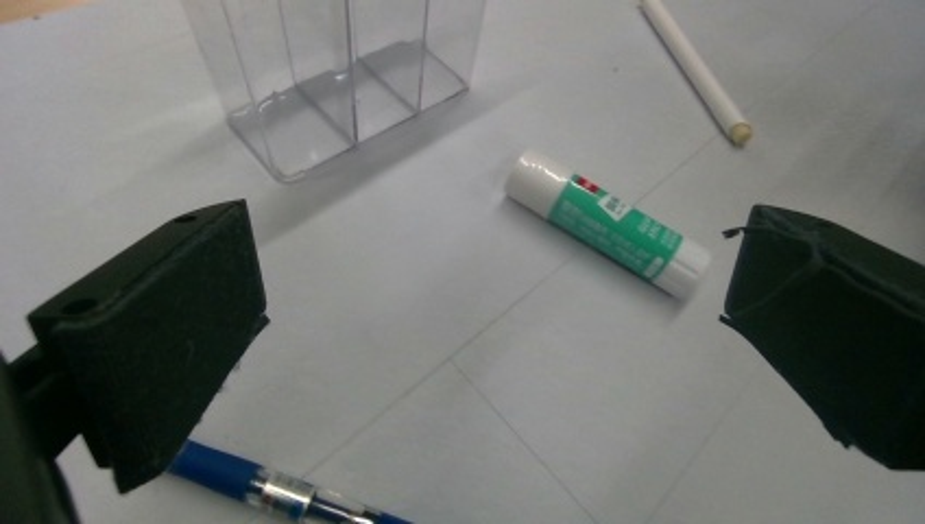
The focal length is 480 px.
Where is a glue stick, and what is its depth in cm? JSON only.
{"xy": [553, 191], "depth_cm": 21.9}
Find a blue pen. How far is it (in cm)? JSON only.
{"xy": [273, 492], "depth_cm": 15.4}
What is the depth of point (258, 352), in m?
0.184
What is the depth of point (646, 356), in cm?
20.5
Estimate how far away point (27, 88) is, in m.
0.236
